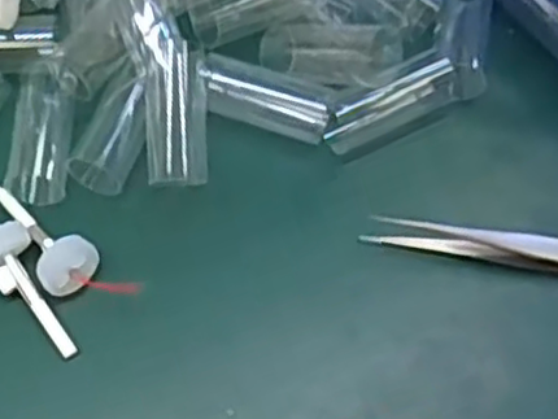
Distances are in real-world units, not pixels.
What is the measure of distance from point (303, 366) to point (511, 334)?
0.070m

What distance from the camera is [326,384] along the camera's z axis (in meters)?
0.287

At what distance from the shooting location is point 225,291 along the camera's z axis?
0.302 metres

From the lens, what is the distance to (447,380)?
28.9cm

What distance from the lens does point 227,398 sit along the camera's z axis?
0.284 meters

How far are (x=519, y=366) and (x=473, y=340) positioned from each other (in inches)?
0.68

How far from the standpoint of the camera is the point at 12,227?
0.294 meters

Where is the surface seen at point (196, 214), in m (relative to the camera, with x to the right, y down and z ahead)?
(-0.030, 0.002, 0.315)

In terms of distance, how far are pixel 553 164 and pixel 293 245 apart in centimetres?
10.8

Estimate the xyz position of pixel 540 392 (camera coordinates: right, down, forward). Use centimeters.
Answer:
(8.5, 6.0, 29.0)

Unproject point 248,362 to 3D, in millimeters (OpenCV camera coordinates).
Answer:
(-10, 51, 290)

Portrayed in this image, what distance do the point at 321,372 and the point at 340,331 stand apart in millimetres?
16

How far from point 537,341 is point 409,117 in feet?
0.316

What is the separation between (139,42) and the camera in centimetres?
33.2

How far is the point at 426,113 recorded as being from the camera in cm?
34.1

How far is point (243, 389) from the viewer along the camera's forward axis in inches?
11.24

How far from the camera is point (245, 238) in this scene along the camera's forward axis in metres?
0.312

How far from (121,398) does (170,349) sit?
0.077 ft
